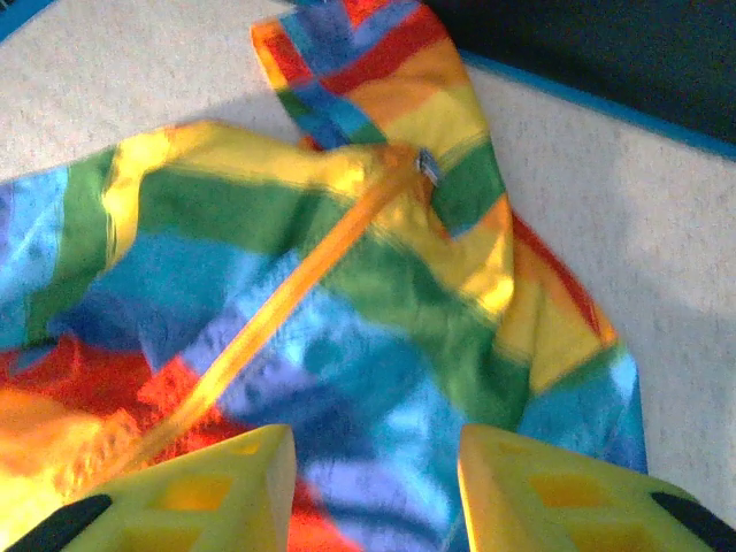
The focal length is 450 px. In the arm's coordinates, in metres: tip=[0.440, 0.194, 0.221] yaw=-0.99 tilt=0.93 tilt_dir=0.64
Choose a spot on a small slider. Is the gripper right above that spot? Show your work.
Small slider: at (428, 165)
Going straight down, the gripper lands at: (405, 485)
Error right in the picture: about 0.027 m
Error up in the picture: about 0.214 m
Picture right, in the arm's axes = (cos(yaw), sin(yaw)) = (cos(-0.99), sin(-0.99)) = (0.549, -0.836)
Picture up, in the arm's axes = (-sin(yaw), cos(yaw)) = (0.836, 0.549)
Move = error right * picture right + error up * picture up = 0.027 * (0.549, -0.836) + 0.214 * (0.836, 0.549) = (0.194, 0.095) m
New position = tip + move = (0.440, 0.194) + (0.194, 0.095) = (0.634, 0.289) m
Length of the move = sqrt(0.194^2 + 0.095^2) = 0.216 m
Lined up (within 0.02 m)? 0.216 >= 0.02, so no
